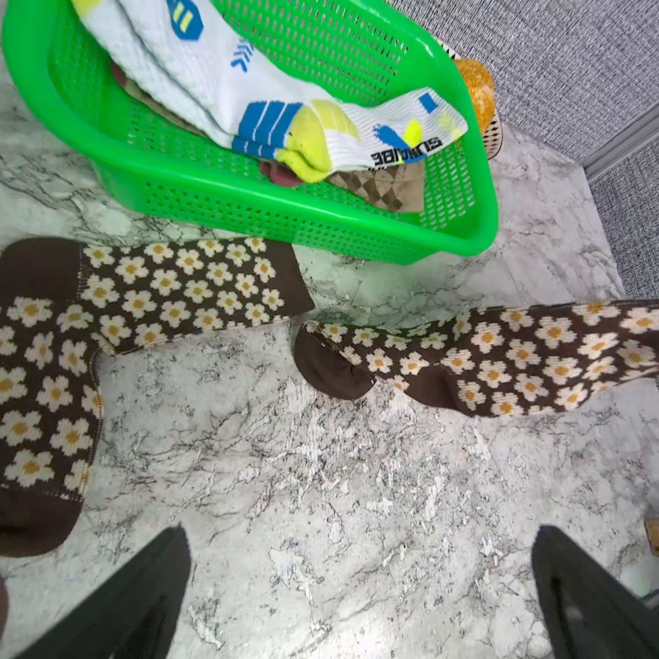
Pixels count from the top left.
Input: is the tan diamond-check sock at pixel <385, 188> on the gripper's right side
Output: Yes.
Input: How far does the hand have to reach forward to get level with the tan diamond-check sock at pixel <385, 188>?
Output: About 38 centimeters.
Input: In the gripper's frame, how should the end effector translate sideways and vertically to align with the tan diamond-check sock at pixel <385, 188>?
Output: 4 centimeters right, 4 centimeters up.
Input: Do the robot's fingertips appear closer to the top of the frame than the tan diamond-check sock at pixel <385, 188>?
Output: No.
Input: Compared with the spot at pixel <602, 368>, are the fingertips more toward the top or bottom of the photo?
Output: Bottom.
